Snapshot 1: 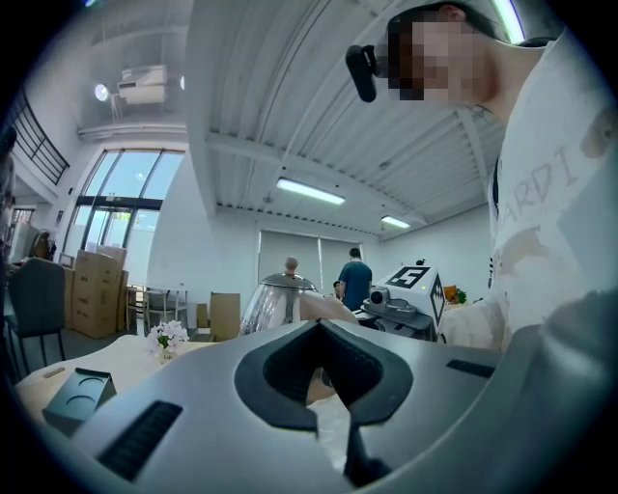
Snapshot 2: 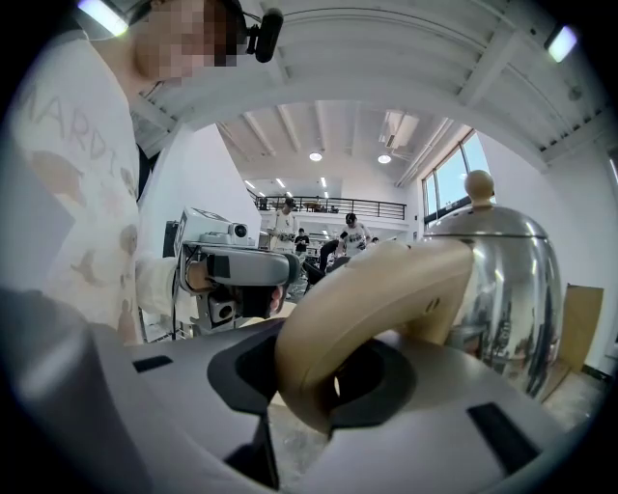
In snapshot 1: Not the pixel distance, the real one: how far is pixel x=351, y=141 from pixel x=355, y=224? 2.97 m.
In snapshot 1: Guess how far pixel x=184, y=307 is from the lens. 2.05 m.
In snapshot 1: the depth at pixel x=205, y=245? 2.80 m.
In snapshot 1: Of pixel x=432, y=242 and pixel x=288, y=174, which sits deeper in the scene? Pixel x=432, y=242.
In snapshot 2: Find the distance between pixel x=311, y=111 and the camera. 4.49 m.
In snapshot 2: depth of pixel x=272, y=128 5.36 m.
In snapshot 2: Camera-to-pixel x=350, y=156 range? 6.45 m.
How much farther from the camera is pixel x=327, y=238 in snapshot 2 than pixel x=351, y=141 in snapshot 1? 5.92 m.
